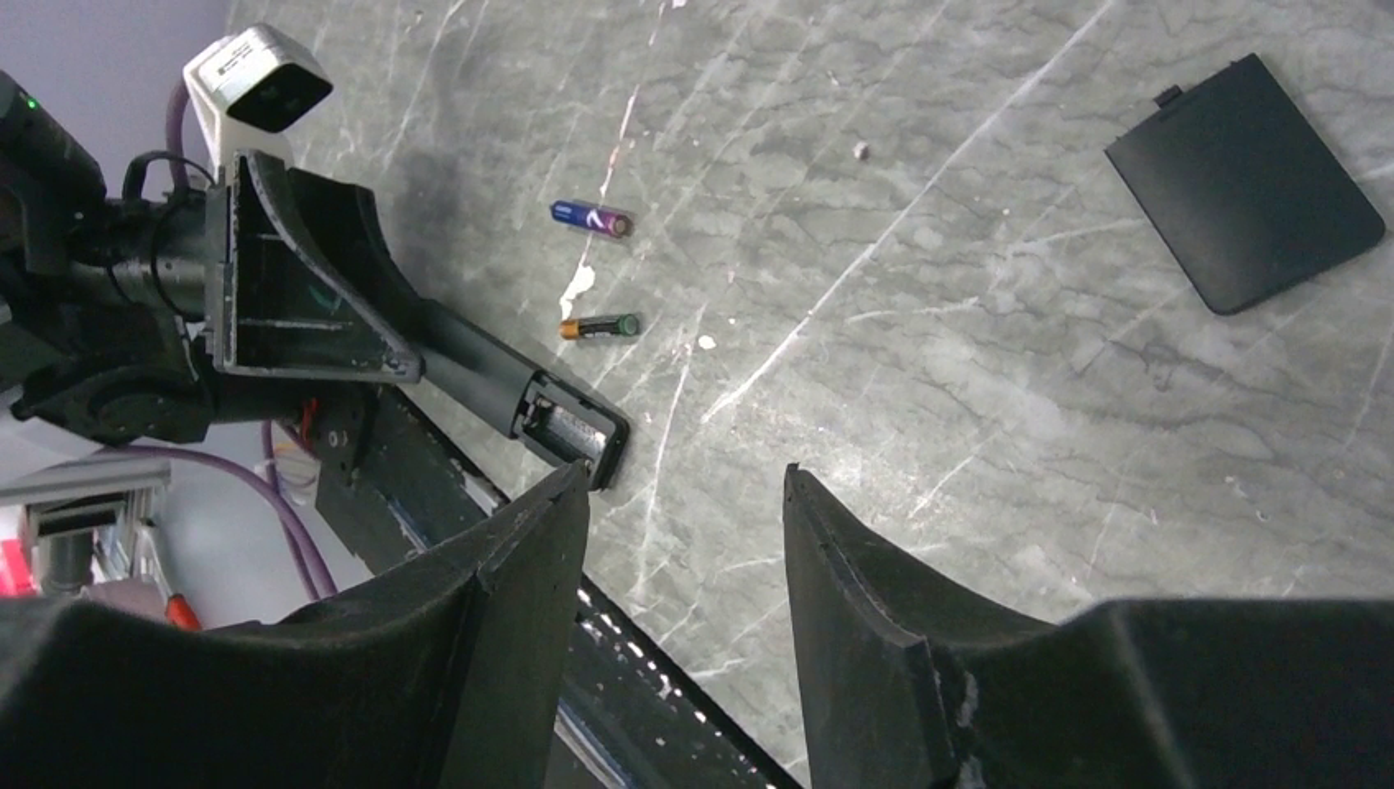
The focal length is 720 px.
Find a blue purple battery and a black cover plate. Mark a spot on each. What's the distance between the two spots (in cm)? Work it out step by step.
Blue purple battery: pixel (577, 214), depth ≈ 32.4 cm
Black cover plate: pixel (1261, 212), depth ≈ 17.6 cm
Gap across the image ≈ 20.0 cm
Depth gap = 32.4 − 17.6 = 14.8 cm
Total distance = √(gap across the image² + depth gap²) = √(20.0² + 14.8²) = 24.9 cm
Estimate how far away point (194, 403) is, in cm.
43.0
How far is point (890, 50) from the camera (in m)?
0.240
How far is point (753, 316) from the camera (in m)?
0.279
